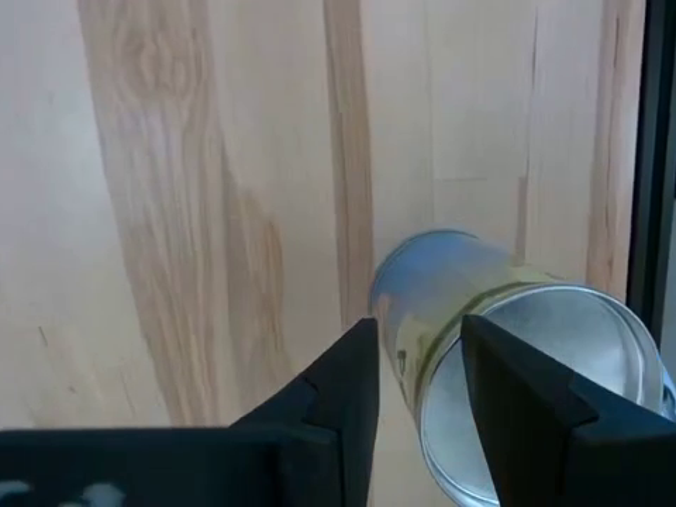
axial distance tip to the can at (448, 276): 0.035 m
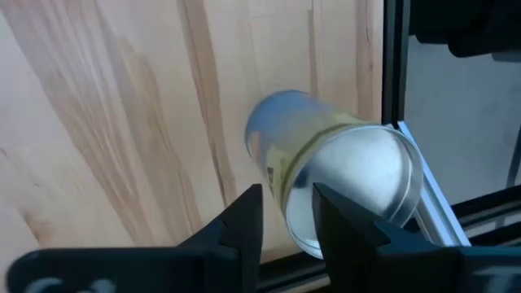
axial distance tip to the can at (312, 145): 0.008 m
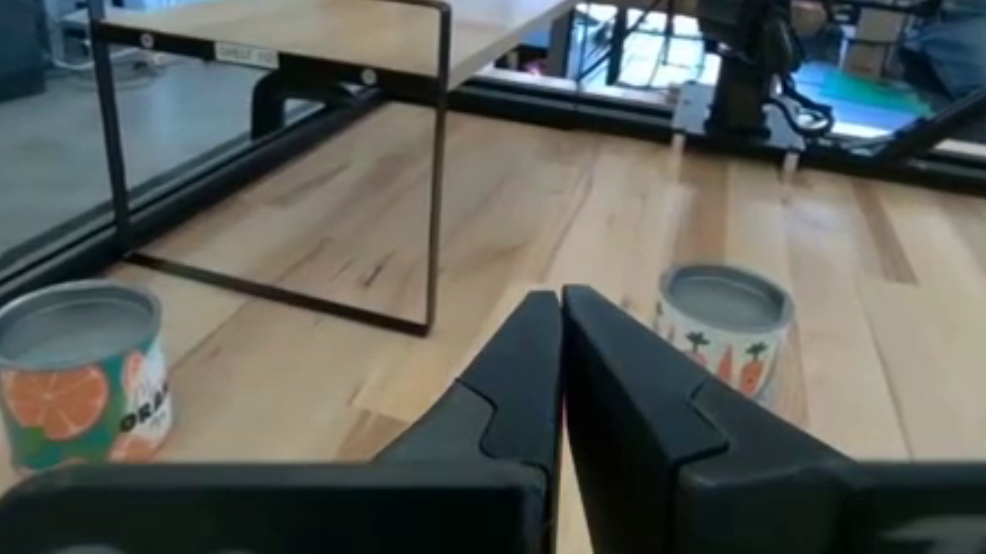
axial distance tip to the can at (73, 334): 0.174 m
